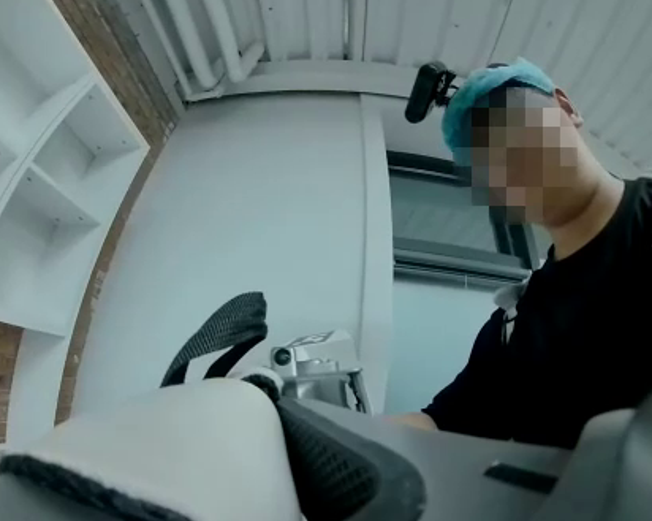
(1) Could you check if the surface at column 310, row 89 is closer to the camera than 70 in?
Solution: yes
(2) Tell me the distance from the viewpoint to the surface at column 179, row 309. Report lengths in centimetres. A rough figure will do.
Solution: Maybe 72 cm.
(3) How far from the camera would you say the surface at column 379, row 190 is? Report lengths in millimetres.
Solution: Approximately 952 mm.
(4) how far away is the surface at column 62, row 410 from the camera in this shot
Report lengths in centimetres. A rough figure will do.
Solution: Roughly 45 cm.
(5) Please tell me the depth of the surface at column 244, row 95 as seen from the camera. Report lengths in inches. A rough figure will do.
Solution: Depth: 50 in.
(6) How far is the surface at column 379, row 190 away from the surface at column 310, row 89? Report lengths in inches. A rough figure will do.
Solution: They're about 31 in apart.
